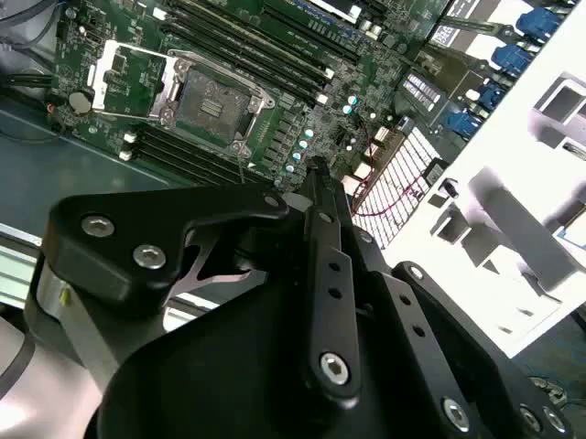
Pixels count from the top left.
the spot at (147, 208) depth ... 89 millimeters
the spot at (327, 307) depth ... 79 millimeters
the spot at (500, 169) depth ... 377 millimeters
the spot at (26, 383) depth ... 373 millimeters
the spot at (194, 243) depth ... 95 millimeters
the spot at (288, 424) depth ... 61 millimeters
